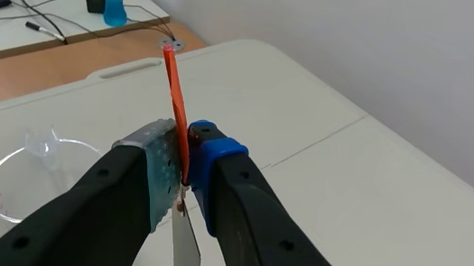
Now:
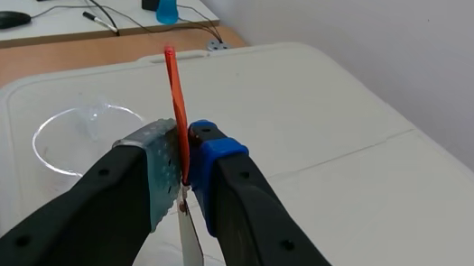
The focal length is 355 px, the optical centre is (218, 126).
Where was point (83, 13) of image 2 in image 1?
[26, 24]
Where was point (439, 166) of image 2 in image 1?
[390, 148]
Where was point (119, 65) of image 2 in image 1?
[69, 85]
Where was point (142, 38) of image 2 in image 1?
[92, 44]
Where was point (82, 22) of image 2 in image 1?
[26, 34]
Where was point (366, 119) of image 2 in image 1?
[319, 110]
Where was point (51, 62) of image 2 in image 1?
out of view
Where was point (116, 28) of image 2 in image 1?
[62, 36]
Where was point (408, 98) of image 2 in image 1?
[358, 81]
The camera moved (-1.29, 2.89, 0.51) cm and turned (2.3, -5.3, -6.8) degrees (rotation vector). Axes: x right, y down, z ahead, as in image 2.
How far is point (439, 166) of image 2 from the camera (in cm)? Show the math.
Match in image 1: (390, 148)
Lens distortion: small
With the camera's turn undone = (390, 148) rotated by (-2.3, 5.3, 6.8) degrees = (428, 187)
Shift in y = 187 − 166 = 21 px
Pixels from centre = 187 − 126 = 61 px
Depth = (focal length × move down − pixels from centre × move ahead) ÷ shift = (355 × 2.89 − 61 × 0.51) ÷ 21 = (1025.95 − 31.11) ÷ 21 = 994.84 ÷ 21 = 47.4 cm
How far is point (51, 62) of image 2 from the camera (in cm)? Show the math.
Match in image 1: out of view, so can't triangulate
Depth ≈ 86.0 cm
